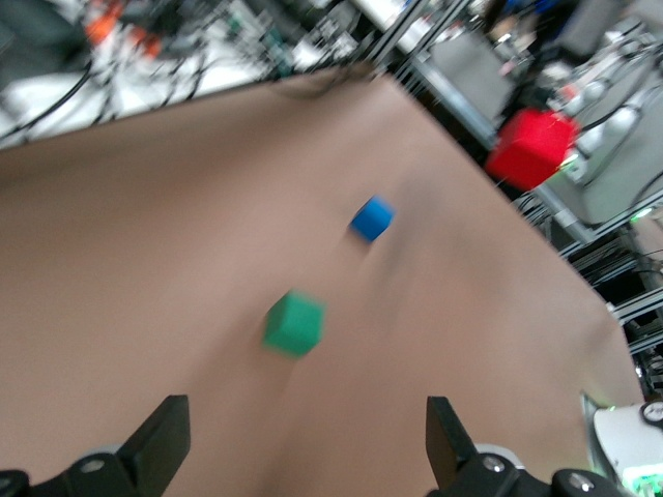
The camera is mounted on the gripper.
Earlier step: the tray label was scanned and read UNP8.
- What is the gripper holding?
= The gripper isn't holding anything.
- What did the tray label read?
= UNP8
- Of the blue cube at (x=371, y=220) and the red block at (x=531, y=148), which lies nearer to the camera?
= red block
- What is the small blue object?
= A cube
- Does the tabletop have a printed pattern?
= No, it is a plain brownish-pink surface with only soft shadows and shading.
